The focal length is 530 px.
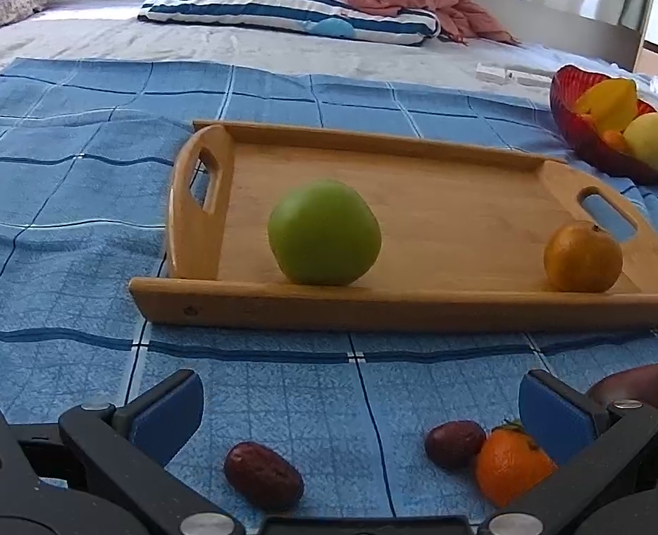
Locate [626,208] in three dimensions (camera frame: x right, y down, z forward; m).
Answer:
(0.253, -0.048, 0.396)

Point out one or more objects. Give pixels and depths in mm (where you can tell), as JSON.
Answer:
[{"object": "wooden tray", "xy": [438, 163], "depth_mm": 486}, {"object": "dark purple fruit", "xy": [649, 392]}, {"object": "small tangerine", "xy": [508, 466], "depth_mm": 187}, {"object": "red bowl", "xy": [579, 134], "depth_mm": 592}, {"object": "orange", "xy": [582, 258], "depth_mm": 302}, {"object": "green apple", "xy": [323, 231], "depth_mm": 266}]

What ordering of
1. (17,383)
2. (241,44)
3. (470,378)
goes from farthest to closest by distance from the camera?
(241,44) > (470,378) > (17,383)

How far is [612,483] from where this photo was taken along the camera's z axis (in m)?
0.066

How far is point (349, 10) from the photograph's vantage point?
1102mm

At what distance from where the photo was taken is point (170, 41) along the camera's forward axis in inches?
35.77

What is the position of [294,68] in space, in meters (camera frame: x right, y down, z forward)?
(-0.058, -0.321, 0.809)

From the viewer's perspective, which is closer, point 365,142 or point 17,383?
point 17,383

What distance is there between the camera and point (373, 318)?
276 millimetres

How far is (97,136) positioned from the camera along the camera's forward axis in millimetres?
438

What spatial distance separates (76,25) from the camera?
1.025 metres

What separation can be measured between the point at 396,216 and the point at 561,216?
161 millimetres

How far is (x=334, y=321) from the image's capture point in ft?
0.898

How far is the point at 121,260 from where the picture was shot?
0.298m

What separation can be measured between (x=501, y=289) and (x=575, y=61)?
4.584ft

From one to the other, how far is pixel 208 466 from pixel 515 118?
66.1 centimetres

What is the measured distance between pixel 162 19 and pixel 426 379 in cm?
113.1

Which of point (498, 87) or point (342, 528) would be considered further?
point (498, 87)
